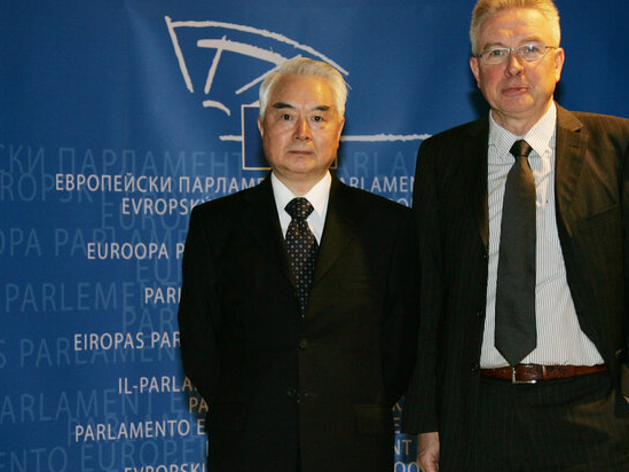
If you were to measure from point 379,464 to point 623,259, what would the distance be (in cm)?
79

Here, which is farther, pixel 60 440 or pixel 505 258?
pixel 60 440

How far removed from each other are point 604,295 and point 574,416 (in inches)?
11.5

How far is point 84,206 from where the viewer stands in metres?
3.32

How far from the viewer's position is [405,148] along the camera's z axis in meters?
3.46

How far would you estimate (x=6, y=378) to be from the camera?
319 centimetres

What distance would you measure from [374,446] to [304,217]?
0.61m

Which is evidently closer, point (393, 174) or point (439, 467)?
point (439, 467)

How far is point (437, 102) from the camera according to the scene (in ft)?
11.3

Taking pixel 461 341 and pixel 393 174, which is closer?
pixel 461 341

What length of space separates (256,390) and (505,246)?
0.70 meters

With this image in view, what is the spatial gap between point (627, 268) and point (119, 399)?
1.98 meters

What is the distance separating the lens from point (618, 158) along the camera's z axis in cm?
216

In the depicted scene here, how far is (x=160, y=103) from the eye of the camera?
11.2 ft

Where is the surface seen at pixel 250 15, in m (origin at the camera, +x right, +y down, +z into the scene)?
(-0.25, -0.85, 3.45)

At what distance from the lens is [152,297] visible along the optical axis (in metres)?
3.38

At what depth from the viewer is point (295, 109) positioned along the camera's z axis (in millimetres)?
2311

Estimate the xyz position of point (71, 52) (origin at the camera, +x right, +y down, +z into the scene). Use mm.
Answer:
(-898, -680, 3322)

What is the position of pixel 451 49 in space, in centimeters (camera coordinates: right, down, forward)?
(54, -73, 344)

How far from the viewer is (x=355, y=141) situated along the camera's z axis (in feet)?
11.4

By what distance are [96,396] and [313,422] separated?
4.69 ft
